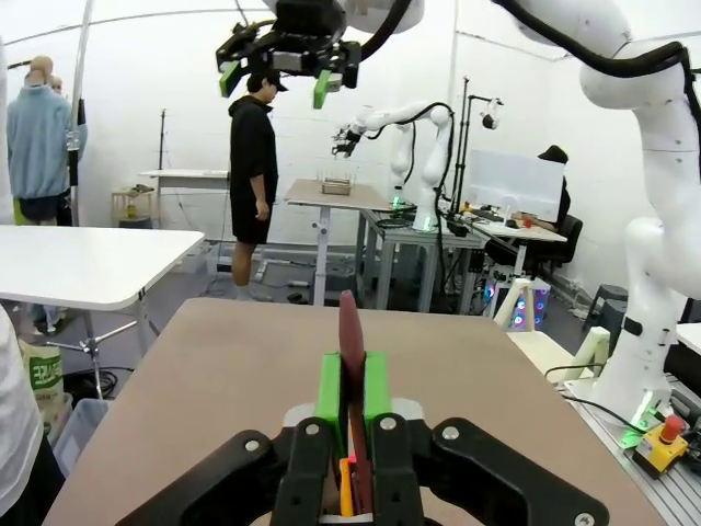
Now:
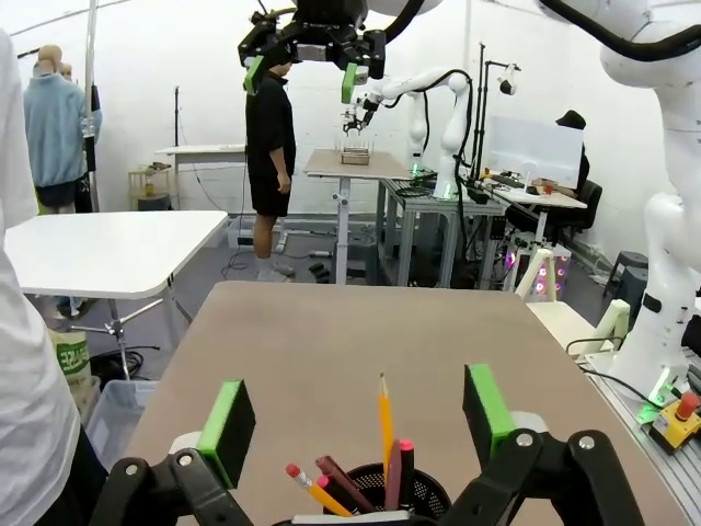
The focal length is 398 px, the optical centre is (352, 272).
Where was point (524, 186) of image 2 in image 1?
[503, 220]
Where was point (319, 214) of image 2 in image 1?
[299, 244]
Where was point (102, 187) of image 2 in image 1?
[85, 206]
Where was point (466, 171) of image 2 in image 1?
[446, 205]
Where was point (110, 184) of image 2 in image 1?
[93, 204]
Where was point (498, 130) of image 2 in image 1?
[479, 164]
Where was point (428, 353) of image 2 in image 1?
[401, 374]
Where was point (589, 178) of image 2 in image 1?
[570, 212]
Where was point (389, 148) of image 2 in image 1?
[371, 181]
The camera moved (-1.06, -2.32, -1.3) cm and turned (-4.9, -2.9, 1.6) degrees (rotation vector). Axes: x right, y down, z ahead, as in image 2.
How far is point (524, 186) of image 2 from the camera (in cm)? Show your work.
Same point in image 1: (503, 220)
Lens distortion: too large to triangulate
Estimated depth ≈ 236.5 cm
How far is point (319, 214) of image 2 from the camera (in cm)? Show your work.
Same point in image 1: (299, 244)
Lens distortion: small
Without the rotation = (299, 244) rotated by (4.9, 2.9, -1.6) degrees = (318, 211)
Shift in y = 211 − 214 = -3 px, too small to triangulate
Estimated depth ≈ 419.3 cm
